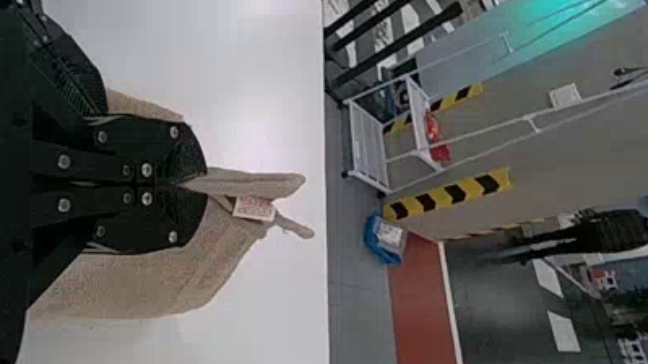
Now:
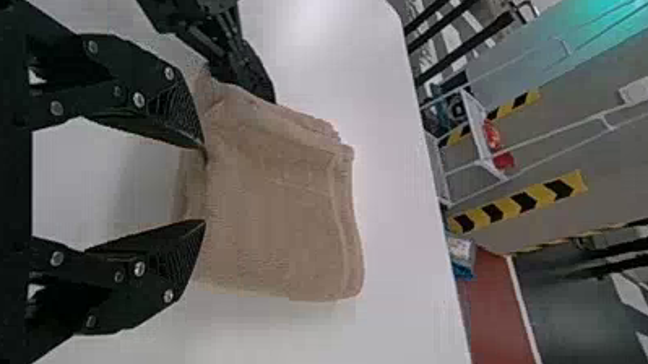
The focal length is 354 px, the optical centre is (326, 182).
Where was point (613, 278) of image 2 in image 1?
[534, 263]
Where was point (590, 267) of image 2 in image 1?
[515, 253]
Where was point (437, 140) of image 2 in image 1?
[382, 126]
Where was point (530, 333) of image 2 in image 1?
[452, 315]
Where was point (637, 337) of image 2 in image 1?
[547, 314]
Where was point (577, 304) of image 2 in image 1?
[499, 287]
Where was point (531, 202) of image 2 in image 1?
[462, 194]
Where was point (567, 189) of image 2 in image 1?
[494, 185]
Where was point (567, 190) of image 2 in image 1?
[494, 186]
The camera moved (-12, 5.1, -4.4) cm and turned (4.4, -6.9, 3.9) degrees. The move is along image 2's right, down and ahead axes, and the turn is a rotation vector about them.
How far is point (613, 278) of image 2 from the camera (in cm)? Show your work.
Match in image 1: (534, 263)
Lens distortion: small
Corrected for the turn = (534, 263) rotated by (-4.4, 6.9, -3.9) degrees = (608, 283)
Parallax in x = 608 − 613 = -5 px, too small to triangulate
Depth by eye ≈ 528.5 cm
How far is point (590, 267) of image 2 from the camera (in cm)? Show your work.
Match in image 1: (515, 253)
Lens distortion: small
Corrected for the turn = (515, 253) rotated by (-4.4, 6.9, -3.9) degrees = (584, 273)
Parallax in x = 584 − 590 = -6 px, too small to triangulate
Depth by eye ≈ 463.9 cm
